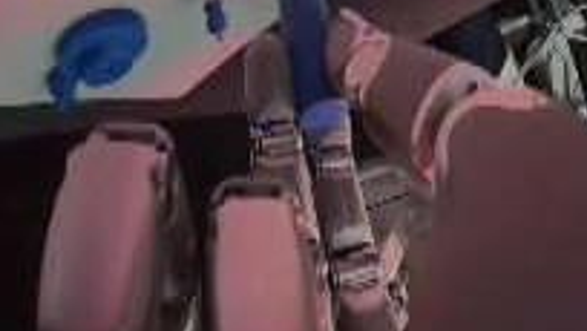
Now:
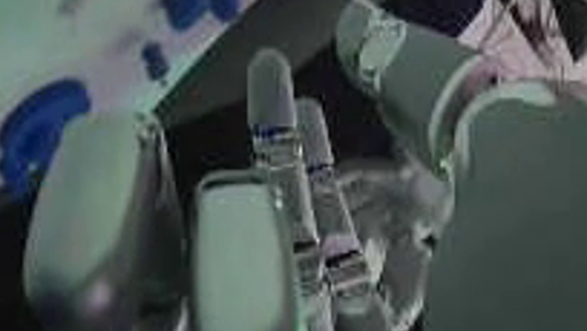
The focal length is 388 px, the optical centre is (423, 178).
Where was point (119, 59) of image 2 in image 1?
[183, 4]
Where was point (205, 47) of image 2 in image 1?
[256, 32]
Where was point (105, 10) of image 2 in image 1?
out of view
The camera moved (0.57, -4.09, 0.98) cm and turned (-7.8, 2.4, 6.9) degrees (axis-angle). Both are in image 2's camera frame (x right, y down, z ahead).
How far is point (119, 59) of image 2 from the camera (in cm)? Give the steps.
Same point in image 1: (183, 4)
Lens distortion: too large to triangulate
Estimated depth ≈ 19.3 cm
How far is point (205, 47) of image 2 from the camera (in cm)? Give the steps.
Same point in image 1: (256, 32)
Lens distortion: too large to triangulate
Estimated depth ≈ 29.9 cm
